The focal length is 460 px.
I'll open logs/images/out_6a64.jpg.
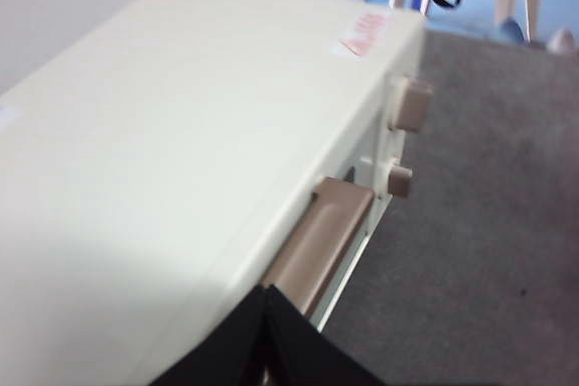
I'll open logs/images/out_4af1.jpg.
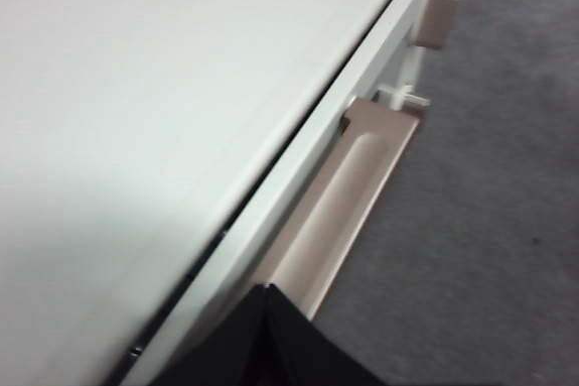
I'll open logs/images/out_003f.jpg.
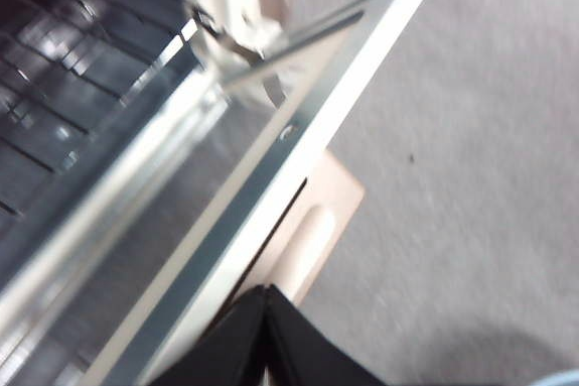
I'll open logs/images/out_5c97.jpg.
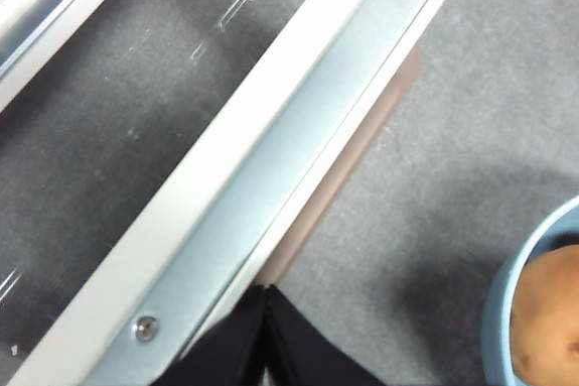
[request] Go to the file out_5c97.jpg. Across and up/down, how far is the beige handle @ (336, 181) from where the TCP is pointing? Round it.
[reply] Right by 1 inch / up by 1 inch
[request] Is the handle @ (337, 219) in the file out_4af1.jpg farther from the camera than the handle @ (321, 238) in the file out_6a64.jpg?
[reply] No
